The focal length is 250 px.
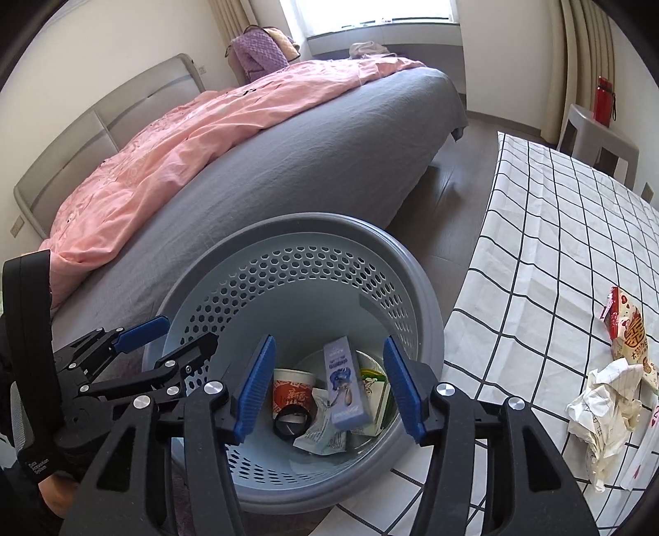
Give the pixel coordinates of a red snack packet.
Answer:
[628,334]

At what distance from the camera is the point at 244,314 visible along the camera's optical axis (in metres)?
0.32

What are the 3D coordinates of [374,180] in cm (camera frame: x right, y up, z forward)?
(9.0, 19.3, 47.9)

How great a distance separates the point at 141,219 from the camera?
300 millimetres

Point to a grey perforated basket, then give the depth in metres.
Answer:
[416, 285], 0.168 metres

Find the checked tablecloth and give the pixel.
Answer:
(556,231)

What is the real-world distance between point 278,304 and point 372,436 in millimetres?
231

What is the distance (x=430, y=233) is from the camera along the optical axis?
85.2 centimetres

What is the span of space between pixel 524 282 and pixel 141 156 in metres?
0.74

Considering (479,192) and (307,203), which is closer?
(307,203)

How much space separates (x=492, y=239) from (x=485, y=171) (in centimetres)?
112.9

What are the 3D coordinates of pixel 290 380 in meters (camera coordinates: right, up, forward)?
(-0.058, -0.154, 0.350)

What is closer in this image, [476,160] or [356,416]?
[356,416]

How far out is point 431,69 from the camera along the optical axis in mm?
685

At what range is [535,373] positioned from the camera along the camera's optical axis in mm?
126

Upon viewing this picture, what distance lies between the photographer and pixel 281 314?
0.35 metres

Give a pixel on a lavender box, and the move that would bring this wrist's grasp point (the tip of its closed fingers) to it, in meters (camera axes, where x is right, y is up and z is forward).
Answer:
(344,384), offset (0.019, -0.110, 0.194)

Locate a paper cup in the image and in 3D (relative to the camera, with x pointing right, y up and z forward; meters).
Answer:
(293,390), at (-0.054, -0.167, 0.344)

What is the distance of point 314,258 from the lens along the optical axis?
0.937 feet

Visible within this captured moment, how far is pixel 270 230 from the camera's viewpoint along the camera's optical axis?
0.864 feet

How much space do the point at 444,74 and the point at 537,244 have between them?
94.6cm
